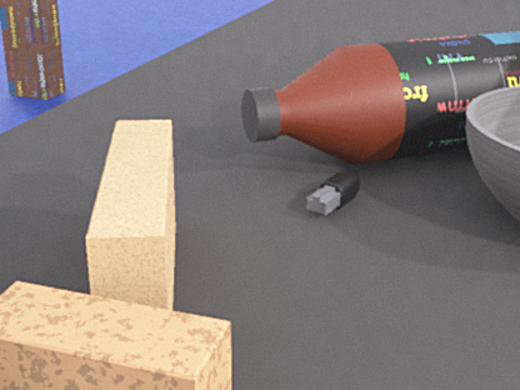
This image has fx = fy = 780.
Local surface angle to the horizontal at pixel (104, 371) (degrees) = 90°
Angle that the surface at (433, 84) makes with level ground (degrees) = 59°
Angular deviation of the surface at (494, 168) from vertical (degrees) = 16°
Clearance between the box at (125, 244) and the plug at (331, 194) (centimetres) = 6.7 cm
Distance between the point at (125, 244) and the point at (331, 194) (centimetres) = 16.4 cm
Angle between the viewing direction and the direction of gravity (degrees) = 65°
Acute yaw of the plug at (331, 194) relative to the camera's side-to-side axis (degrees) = 56°
